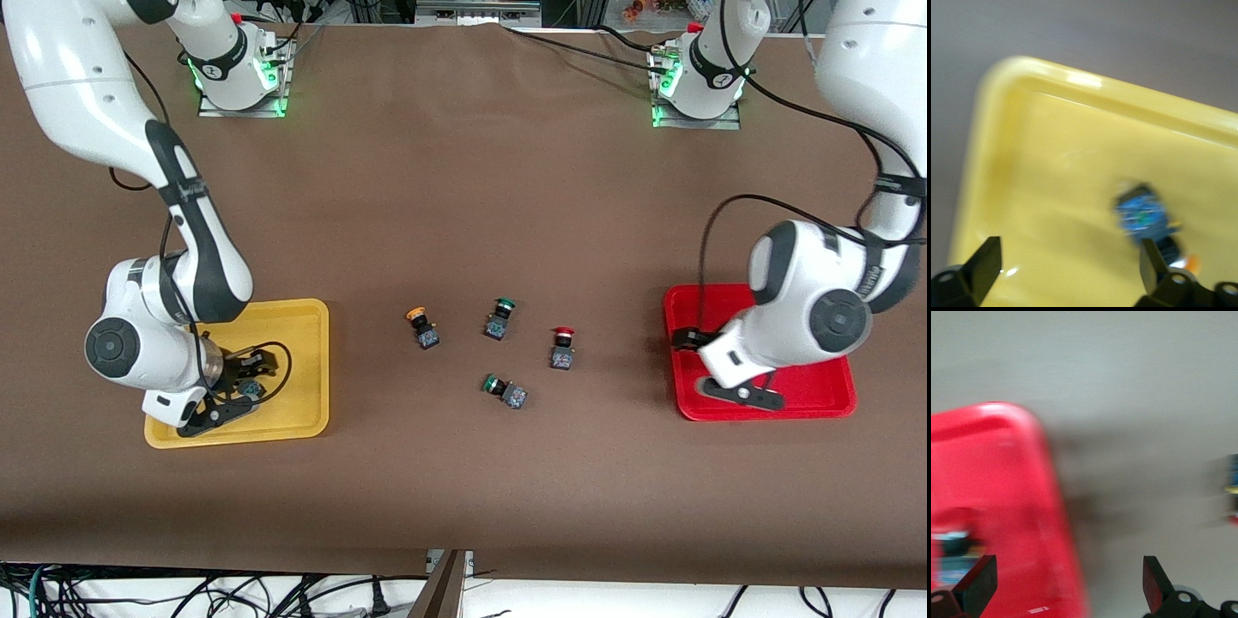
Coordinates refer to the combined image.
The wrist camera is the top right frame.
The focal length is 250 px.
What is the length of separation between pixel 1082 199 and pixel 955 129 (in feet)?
0.45

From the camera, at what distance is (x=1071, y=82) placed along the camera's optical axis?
7.79 inches

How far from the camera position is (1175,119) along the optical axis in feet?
0.64

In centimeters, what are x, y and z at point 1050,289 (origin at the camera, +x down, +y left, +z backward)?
(13.7, 3.4, -24.7)

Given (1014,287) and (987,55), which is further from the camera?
(1014,287)

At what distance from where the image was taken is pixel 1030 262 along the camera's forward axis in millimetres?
245

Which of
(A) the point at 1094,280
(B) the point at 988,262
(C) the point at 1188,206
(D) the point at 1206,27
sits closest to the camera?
(B) the point at 988,262

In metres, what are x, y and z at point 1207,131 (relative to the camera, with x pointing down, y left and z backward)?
(-0.018, -0.099, -0.197)

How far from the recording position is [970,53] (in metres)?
0.22

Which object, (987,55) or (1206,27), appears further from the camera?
(987,55)

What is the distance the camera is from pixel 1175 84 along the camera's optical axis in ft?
0.66

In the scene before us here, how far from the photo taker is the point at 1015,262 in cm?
24.8

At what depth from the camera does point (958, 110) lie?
0.748 ft

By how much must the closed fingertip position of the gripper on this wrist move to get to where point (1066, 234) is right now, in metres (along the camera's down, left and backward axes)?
(0.017, 0.010, -0.071)

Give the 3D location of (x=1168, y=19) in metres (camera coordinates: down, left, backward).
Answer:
(-0.106, -0.066, -0.193)

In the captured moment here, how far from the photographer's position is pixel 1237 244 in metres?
0.21

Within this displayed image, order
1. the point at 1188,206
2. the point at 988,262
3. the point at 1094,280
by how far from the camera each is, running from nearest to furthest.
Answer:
1. the point at 988,262
2. the point at 1188,206
3. the point at 1094,280

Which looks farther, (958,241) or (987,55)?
(958,241)

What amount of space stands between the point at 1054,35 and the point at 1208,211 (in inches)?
7.86

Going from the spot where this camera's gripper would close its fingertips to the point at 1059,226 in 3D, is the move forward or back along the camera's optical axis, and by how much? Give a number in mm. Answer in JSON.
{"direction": "forward", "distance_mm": 70}

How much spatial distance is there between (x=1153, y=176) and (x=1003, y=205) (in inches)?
5.63

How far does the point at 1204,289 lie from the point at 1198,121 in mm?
123

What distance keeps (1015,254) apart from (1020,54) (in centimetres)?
18.9

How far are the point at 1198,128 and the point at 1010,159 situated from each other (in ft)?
0.54

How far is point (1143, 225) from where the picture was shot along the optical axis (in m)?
0.20

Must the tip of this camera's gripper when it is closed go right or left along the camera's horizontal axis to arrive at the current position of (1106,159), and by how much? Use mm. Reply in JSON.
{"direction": "right", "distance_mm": 27}

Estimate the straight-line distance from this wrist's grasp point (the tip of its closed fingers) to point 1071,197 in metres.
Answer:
0.07
